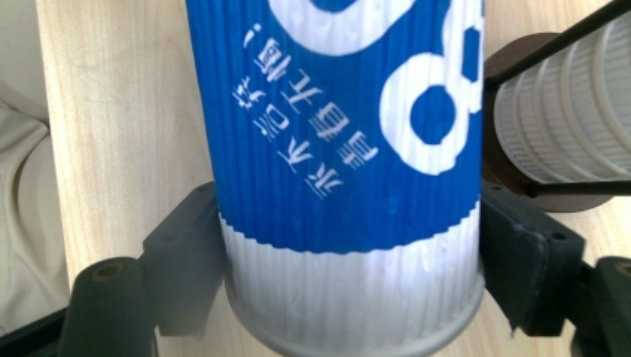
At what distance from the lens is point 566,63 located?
5.29 inches

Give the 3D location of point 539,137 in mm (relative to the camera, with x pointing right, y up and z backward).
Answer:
(107, 20, -152)

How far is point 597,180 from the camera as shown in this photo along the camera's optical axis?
0.143 meters

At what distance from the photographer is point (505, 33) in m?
0.197

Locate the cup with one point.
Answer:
[335, 149]

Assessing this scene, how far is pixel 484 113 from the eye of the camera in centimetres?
18.2

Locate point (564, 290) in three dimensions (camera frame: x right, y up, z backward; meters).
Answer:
(0.044, -0.020, -0.056)

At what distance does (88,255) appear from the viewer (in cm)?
17.3

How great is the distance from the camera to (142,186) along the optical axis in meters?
0.177

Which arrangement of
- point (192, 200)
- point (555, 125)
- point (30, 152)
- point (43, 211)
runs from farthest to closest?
1. point (30, 152)
2. point (43, 211)
3. point (555, 125)
4. point (192, 200)

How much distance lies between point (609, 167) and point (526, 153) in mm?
36

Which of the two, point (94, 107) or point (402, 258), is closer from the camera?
point (402, 258)

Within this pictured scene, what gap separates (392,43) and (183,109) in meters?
0.164

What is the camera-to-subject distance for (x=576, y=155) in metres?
0.140

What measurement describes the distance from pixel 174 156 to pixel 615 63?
198 mm

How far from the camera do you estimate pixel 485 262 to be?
0.233ft

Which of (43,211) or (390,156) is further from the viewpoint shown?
(43,211)

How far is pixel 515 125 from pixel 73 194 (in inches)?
9.29
